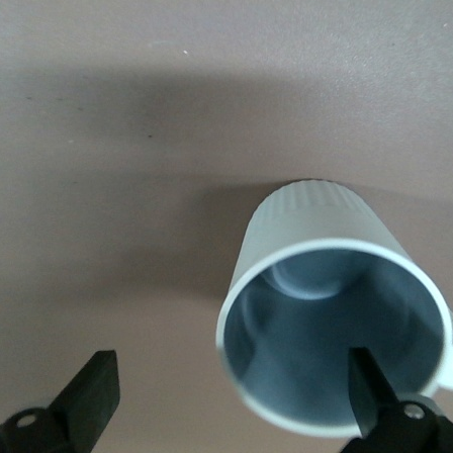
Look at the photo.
Is the arm lined up on the cup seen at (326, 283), give or take 2 cm?
(A) Yes
(B) No

(B) No

Along the tool's pointing axis, how far past the tip is the cup?
(A) 7.1 cm
(B) 4.2 cm
(C) 2.4 cm
(D) 12.2 cm

(A) 7.1 cm

